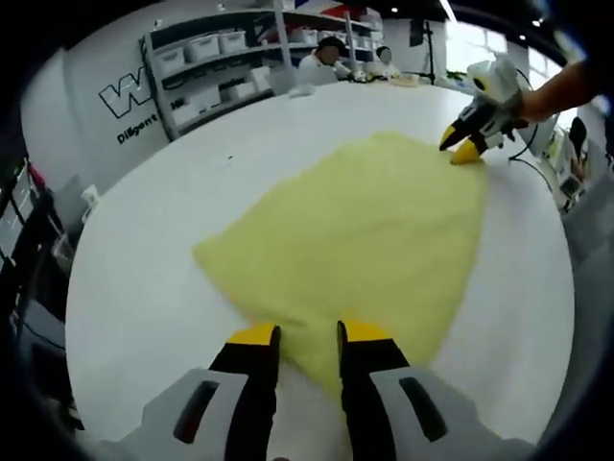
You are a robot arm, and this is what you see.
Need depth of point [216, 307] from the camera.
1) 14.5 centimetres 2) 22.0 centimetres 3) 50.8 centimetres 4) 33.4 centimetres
1) 14.5 centimetres
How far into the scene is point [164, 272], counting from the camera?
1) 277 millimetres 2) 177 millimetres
2) 177 millimetres
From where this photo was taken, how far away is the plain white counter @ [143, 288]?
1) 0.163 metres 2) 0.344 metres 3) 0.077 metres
1) 0.163 metres
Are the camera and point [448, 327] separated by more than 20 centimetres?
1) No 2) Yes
1) No
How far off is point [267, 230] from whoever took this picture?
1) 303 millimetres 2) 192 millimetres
2) 192 millimetres
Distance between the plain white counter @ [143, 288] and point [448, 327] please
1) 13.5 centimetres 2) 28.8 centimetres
2) 28.8 centimetres
